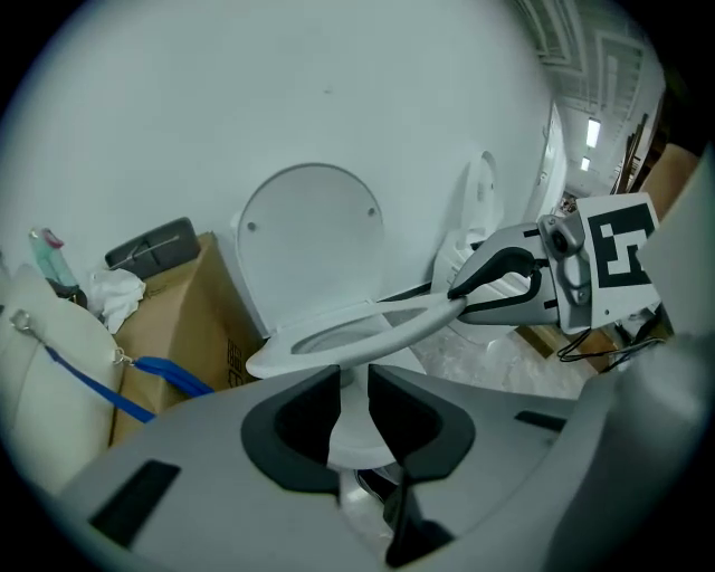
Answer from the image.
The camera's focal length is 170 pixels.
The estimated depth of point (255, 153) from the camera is 37.3 centimetres.
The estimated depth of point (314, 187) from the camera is 32.2 centimetres.
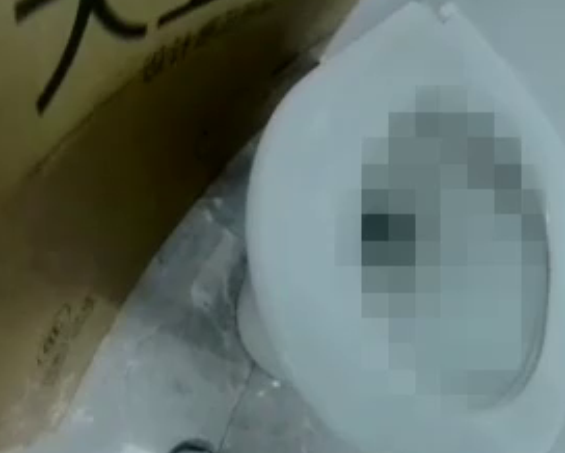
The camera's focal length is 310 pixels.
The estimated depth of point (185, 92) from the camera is 32.5 centimetres.
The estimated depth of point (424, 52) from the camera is 27.1 centimetres.
